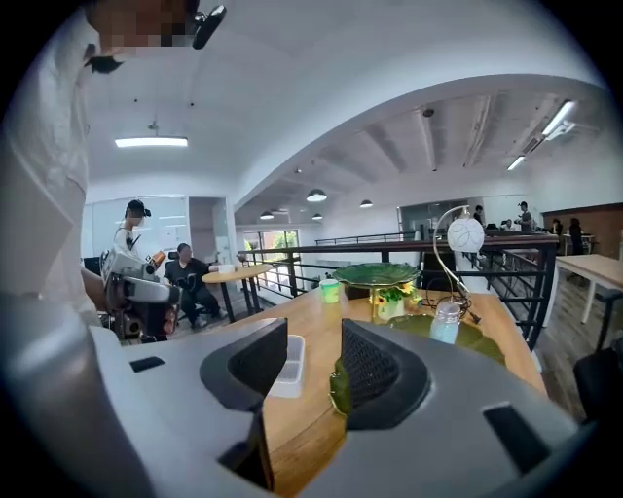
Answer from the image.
> Which one's further back, the container at pixel <289, 367> or pixel <409, 124>?
Pixel <409, 124>
> Which one's further back, pixel <285, 179> or pixel <370, 330>?
Pixel <285, 179>
> Which one's further back, pixel <261, 135> or pixel <244, 213>?
Pixel <244, 213>
> What's the range from the camera to pixel <412, 201>?
4.71 m
> Tell me how far into the scene pixel <442, 203> sits, measured from the camera.
4.10 m
